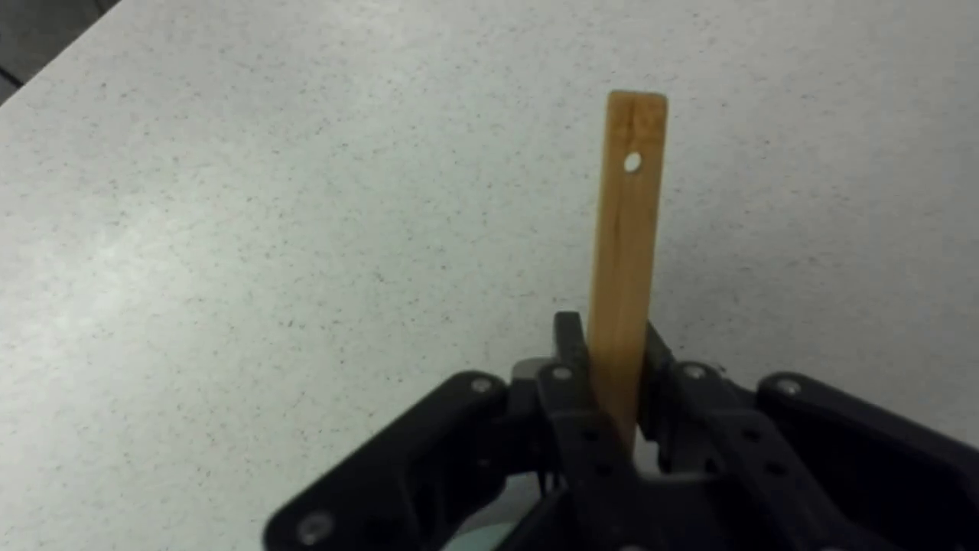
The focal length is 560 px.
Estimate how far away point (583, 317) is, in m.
0.309
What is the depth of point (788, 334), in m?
0.331
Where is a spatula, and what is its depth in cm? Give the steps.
Position in the image: (629, 230)
Opposite edges: (592, 267), (651, 273)
Span in the image = √((651 - 592)² + (273 - 267)²) = 59 px
Actual span ≈ 1.4 cm
Distance = focal length · actual span / span in the image = 560 · 1.4 / 59 = 13.3 cm
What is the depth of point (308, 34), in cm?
27.5
